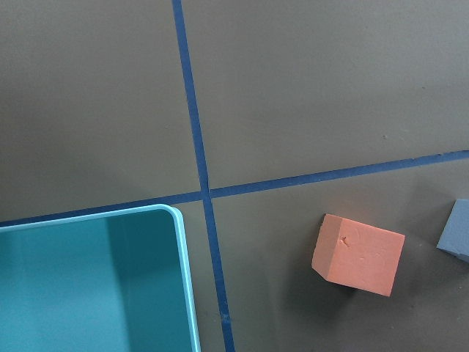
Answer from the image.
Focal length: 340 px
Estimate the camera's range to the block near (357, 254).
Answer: 31.8 centimeters
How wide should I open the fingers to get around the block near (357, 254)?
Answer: 7.9 centimeters
